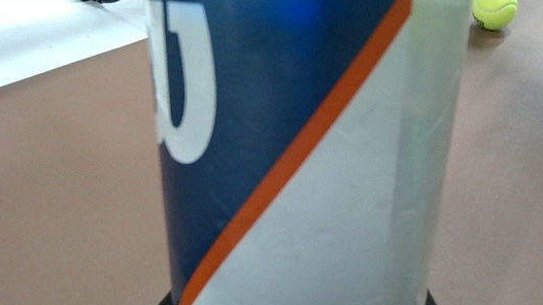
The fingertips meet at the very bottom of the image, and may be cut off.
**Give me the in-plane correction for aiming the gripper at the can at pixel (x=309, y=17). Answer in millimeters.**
right by 7 millimeters, then up by 92 millimeters

